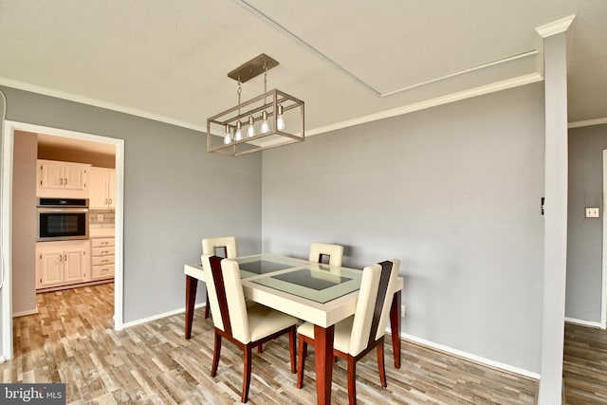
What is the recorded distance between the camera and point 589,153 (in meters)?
3.26

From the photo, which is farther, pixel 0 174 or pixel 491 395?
pixel 0 174

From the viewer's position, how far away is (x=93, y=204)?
506cm

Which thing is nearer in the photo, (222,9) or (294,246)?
(222,9)

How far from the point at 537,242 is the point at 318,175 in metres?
2.41

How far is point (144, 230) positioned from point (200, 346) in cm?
150

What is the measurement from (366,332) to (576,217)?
3265 millimetres

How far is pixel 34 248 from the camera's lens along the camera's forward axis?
12.0 ft

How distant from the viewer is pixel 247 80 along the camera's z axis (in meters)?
2.37

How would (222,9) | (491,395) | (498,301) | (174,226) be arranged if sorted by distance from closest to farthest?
(222,9) → (491,395) → (498,301) → (174,226)

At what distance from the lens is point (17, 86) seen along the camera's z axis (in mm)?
2502

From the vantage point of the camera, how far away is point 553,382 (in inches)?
62.7

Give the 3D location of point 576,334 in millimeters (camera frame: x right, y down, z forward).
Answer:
(2952, 1427, 3004)

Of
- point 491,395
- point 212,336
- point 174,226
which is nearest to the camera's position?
point 491,395

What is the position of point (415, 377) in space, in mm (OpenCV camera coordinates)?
(907, 1415, 2238)

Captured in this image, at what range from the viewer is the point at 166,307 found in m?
3.48

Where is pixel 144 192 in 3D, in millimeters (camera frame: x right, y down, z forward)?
(-1884, -124, 3291)

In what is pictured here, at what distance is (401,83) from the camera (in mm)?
2463

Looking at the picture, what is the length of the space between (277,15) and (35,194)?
4.04 m

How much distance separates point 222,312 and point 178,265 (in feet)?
5.81

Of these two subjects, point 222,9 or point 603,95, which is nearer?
point 222,9

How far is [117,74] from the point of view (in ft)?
7.66

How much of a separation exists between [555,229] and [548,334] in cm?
61
